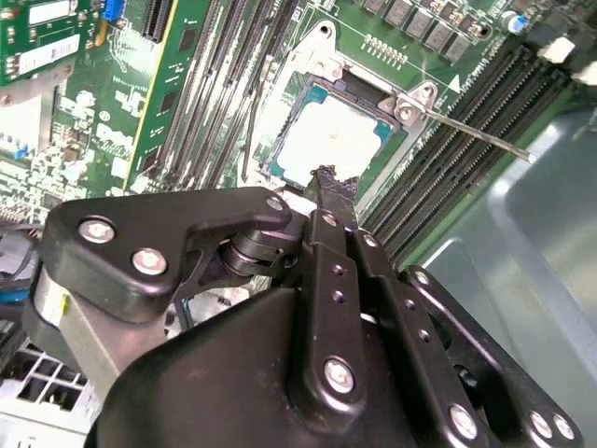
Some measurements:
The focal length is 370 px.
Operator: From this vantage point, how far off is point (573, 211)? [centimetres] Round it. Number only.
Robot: 16
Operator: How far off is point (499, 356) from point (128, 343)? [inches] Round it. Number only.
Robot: 4
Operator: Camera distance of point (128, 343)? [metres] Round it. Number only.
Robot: 0.06
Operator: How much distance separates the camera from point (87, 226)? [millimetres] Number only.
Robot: 70
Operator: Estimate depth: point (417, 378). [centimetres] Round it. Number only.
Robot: 7
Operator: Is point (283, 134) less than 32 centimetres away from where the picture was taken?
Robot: Yes
